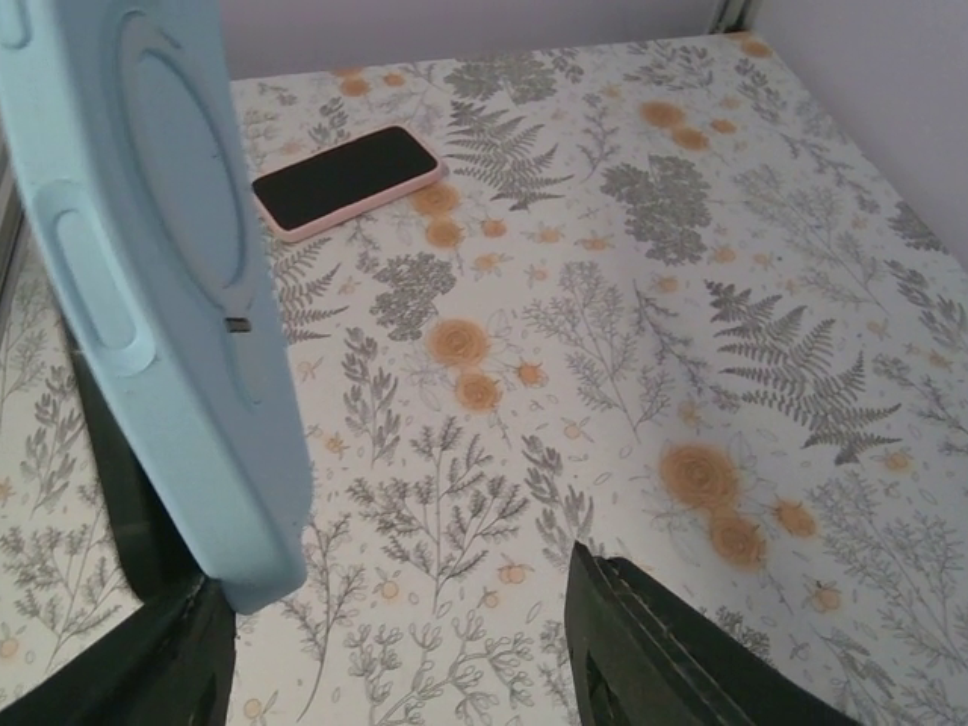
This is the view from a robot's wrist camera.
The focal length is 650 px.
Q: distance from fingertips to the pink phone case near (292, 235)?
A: 434 mm.
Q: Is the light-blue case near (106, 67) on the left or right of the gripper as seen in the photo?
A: Left.
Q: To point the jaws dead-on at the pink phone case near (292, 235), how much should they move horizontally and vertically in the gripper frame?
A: Left by 96 mm; down by 49 mm.
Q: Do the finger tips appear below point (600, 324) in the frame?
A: Yes.
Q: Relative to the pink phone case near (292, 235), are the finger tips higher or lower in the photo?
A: Lower.
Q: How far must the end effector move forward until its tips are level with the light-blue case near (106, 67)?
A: 32 mm.
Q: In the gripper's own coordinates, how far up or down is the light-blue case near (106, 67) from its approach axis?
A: Up by 71 mm.
